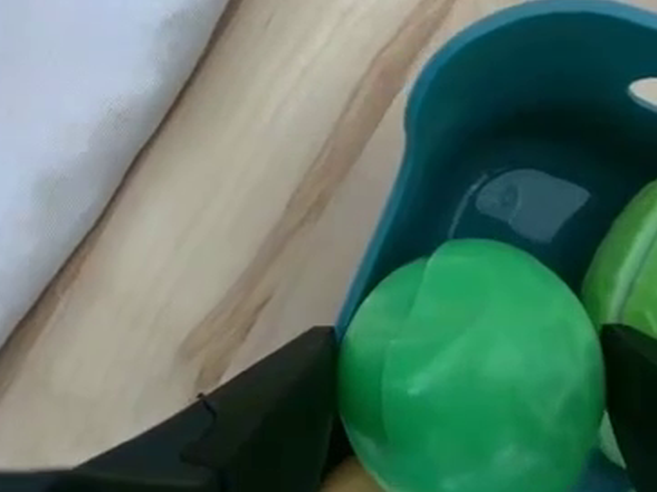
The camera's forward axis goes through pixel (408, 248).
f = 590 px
From the spot where the gripper fingertips meet, where is the shallow teal plastic tupperware? I want three numbers in inches, along the camera axes x right, y up, z backward.
(0.7, 1.6, -0.9)
Describe the green ball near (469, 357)'s position with the gripper's fingertips as the reference point: three values x, y, z in inches, camera axes x right, y up, z backward.
(-0.1, 0.1, 1.2)
